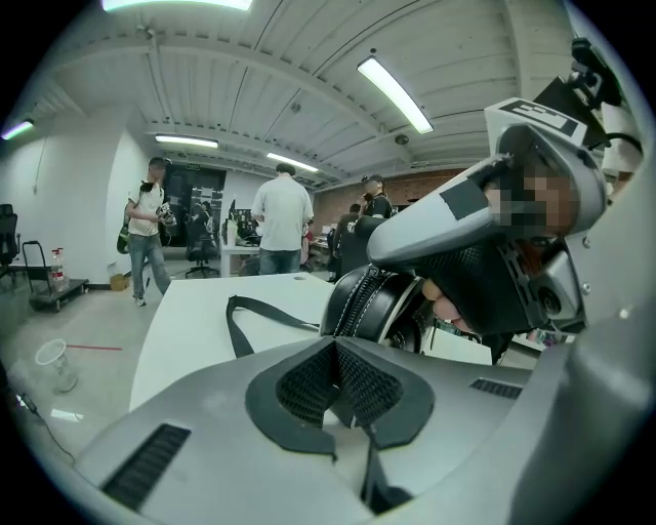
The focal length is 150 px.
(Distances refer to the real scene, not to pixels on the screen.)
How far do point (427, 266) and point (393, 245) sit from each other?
0.095ft

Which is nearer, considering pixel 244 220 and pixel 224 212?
pixel 244 220

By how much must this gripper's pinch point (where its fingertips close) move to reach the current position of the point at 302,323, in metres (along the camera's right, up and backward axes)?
(-0.070, -0.083, -0.217)

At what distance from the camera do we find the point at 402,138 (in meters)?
1.672

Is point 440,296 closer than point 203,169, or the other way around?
point 440,296

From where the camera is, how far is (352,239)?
110.3 cm

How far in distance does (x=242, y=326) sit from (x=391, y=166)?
13.078ft

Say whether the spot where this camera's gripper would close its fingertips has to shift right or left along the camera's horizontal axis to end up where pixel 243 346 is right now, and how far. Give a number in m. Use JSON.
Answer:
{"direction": "left", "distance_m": 0.149}

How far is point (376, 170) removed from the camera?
339.6 cm

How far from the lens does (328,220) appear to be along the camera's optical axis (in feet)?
14.735

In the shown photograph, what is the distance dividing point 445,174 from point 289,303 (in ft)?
10.928

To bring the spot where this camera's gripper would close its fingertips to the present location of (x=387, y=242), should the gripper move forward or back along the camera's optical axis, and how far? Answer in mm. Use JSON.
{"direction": "back", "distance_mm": 21}

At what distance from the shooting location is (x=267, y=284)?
0.559 metres

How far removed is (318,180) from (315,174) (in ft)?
0.777

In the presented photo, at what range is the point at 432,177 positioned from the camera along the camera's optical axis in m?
2.434

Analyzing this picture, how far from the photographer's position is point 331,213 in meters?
4.462

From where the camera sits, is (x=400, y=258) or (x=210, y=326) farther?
(x=210, y=326)

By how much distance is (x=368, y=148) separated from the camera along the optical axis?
2637 mm

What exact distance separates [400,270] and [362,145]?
318.3 cm

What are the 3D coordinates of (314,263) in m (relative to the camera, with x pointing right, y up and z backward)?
(-0.466, -0.021, -4.262)

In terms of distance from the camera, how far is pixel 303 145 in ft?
9.140

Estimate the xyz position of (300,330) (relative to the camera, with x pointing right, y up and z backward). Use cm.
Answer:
(-6.4, -14.6, -31.0)

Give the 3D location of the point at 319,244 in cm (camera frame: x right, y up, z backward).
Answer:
(-27.9, 42.3, -366.8)

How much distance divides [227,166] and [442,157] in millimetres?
4904

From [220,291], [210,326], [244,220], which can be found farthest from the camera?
[244,220]

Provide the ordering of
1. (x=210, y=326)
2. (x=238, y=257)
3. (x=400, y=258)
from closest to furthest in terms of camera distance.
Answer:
(x=400, y=258), (x=210, y=326), (x=238, y=257)

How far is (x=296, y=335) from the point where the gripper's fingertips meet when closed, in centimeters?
22.2
